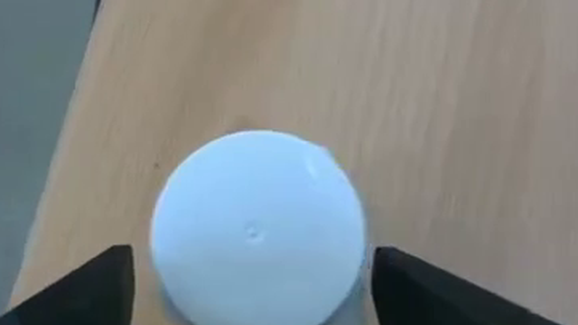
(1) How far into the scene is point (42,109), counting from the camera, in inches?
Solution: ~48.6 in.
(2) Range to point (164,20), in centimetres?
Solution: ~20.0 cm.
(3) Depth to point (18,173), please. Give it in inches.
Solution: ~46.9 in.
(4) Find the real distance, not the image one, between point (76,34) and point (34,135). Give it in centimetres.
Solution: ~28.6 cm.
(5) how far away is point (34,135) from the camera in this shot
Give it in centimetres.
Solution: ~121.6 cm.
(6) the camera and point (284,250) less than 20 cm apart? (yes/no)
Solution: Yes.
